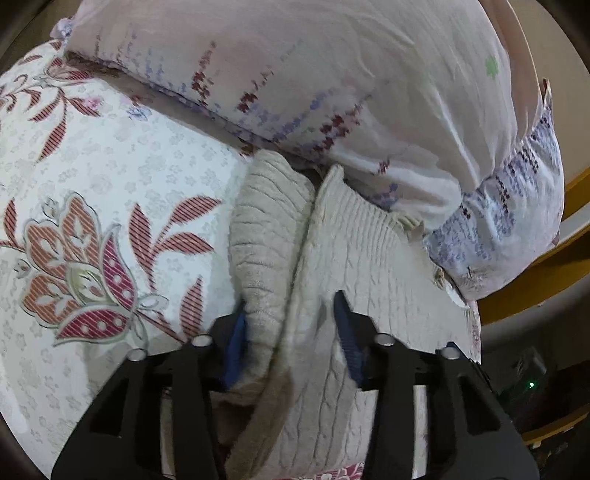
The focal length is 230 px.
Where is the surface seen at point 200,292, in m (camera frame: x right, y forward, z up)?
(-0.050, 0.112, -0.027)

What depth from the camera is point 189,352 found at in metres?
0.068

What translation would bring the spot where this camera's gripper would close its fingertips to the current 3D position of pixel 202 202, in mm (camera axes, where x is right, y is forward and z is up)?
(-57, 3, 59)

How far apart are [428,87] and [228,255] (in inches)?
6.88

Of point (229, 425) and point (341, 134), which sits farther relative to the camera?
point (341, 134)

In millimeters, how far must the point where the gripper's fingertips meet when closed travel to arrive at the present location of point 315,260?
27

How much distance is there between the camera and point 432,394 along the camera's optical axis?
2.22 inches

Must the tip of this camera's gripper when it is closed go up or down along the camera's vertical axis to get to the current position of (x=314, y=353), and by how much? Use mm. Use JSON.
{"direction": "down", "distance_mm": 28}

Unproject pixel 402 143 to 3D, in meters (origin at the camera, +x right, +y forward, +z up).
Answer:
(0.087, 0.156, 0.078)

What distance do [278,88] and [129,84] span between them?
0.444ft

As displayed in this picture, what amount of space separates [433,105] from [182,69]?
0.583 feet

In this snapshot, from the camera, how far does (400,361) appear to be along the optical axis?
2.51 inches

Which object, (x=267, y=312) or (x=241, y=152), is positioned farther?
(x=241, y=152)

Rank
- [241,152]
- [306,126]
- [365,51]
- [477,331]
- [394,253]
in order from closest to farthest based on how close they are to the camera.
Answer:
[365,51]
[306,126]
[241,152]
[394,253]
[477,331]

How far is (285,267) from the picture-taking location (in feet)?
0.416

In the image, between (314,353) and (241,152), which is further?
(241,152)

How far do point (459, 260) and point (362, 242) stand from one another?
0.297m

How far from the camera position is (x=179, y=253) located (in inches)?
4.43

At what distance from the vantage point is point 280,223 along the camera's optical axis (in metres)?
0.135

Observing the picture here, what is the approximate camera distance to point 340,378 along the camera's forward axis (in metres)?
0.119

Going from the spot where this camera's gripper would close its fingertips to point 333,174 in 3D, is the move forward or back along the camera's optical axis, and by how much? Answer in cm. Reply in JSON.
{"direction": "forward", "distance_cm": 4.2}

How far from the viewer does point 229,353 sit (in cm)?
7.4

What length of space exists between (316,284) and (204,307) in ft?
0.210

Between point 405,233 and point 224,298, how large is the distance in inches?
7.47

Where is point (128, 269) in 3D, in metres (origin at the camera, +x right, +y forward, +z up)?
(-0.082, 0.091, -0.014)

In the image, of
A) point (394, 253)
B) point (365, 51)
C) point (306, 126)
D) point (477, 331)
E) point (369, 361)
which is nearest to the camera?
point (369, 361)

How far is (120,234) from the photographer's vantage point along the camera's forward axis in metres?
0.094
